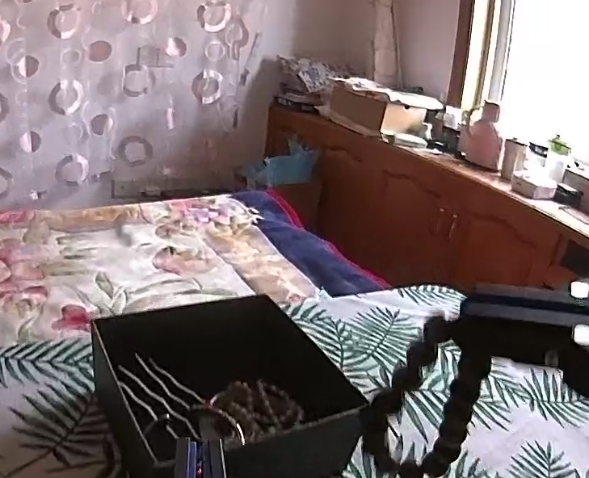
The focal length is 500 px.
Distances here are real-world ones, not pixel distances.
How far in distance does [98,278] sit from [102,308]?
0.137 metres

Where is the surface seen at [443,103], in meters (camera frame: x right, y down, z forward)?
(0.643, -0.584, 1.999)

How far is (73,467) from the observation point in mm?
241

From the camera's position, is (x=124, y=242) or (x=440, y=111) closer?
(x=124, y=242)

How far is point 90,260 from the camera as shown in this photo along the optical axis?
3.611 ft

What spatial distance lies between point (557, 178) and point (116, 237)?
1.438 meters

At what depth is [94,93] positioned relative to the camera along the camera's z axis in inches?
74.31

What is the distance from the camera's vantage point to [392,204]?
1805 mm

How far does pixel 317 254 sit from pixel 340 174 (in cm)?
77.9

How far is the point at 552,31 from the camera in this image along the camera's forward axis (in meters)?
1.694

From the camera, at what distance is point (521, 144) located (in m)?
1.597

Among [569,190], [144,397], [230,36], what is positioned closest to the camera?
[144,397]

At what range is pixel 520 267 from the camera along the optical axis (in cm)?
138.9

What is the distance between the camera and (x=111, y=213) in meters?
1.342

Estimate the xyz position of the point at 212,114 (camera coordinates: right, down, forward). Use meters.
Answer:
(-0.352, -0.572, 2.188)

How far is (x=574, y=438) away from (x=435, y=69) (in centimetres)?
197.8

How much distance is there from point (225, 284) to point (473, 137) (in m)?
1.155

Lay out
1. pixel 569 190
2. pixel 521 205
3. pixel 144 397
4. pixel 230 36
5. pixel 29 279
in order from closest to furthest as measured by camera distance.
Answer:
pixel 144 397, pixel 29 279, pixel 521 205, pixel 569 190, pixel 230 36

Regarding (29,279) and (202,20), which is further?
(202,20)

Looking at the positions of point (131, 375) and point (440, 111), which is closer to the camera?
point (131, 375)

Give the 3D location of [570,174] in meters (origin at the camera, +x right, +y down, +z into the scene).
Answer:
(0.993, -0.267, 1.583)

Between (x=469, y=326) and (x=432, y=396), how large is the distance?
9.13 inches

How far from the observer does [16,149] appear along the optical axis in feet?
5.831
